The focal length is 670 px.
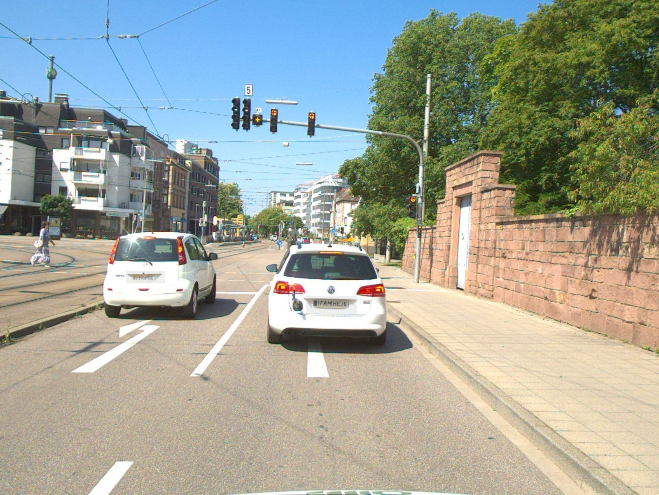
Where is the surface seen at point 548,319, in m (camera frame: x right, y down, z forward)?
(4.20, 1.31, 12.79)

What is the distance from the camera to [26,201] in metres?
73.8

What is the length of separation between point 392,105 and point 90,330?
28684 millimetres

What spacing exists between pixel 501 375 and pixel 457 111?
30.4 m

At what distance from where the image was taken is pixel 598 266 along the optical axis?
11.1m

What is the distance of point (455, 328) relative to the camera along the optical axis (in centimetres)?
1101

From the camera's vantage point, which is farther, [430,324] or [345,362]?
[430,324]

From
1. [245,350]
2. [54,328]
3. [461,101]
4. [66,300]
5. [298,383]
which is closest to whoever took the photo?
[298,383]

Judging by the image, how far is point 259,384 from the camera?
7.11 meters

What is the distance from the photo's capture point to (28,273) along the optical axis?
69.0 ft

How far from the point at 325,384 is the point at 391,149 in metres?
28.4

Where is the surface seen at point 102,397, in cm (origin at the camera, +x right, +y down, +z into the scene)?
(-217, 137, 634)

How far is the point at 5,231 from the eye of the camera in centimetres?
7378

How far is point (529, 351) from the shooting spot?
8.90m

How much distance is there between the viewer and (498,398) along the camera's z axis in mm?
6445

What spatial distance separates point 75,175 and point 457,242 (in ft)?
217

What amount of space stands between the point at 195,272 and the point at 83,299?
3.30 meters

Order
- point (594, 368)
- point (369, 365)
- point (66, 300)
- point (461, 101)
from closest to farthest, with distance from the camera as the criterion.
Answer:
point (594, 368) < point (369, 365) < point (66, 300) < point (461, 101)

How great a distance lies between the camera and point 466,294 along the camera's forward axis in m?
18.8

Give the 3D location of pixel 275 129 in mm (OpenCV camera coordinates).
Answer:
(-1975, -4125, 24311)

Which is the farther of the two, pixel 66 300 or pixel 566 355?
pixel 66 300

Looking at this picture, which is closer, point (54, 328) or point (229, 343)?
point (229, 343)

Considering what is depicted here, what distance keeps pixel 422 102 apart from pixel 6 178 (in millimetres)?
55419
